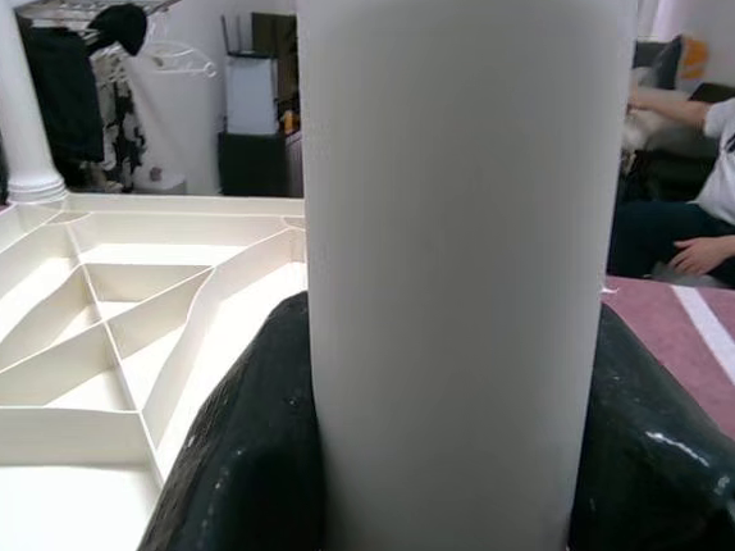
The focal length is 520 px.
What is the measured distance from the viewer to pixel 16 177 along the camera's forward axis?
1.869ft

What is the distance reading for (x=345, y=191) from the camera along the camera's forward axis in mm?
54

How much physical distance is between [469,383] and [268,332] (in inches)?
1.16

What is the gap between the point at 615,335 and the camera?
65 mm

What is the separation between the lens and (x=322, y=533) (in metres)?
0.065

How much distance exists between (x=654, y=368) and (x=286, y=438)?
44 mm

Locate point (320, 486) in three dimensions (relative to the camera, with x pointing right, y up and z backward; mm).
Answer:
(-6, -25, -63)

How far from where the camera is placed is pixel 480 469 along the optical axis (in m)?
0.057

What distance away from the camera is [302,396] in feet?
0.200

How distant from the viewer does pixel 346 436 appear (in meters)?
0.059

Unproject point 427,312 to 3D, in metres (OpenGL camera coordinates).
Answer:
(0.006, -0.004, -0.053)

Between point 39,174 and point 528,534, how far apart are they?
2.210 feet

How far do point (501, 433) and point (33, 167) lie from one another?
0.670 meters

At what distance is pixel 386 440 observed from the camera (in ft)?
0.187

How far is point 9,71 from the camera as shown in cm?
54.3

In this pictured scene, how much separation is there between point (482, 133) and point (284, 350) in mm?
36

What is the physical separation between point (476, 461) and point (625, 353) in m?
0.023

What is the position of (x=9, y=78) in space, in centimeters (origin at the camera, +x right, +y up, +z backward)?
(-38.2, 21.0, -54.4)
